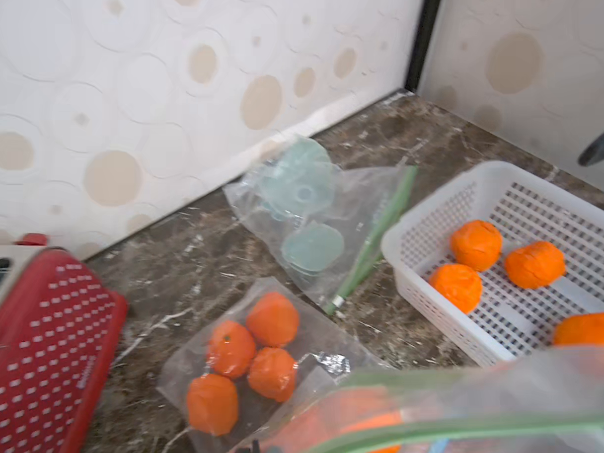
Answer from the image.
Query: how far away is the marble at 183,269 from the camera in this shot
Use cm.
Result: Approximately 60.8 cm
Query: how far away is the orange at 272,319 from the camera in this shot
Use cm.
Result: Approximately 45.8 cm
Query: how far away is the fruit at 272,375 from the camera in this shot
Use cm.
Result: Approximately 42.9 cm
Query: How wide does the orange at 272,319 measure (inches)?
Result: Approximately 2.7 in
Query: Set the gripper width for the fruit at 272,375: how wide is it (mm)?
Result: Approximately 61 mm
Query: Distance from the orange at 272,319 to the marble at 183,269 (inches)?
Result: Approximately 8.9 in
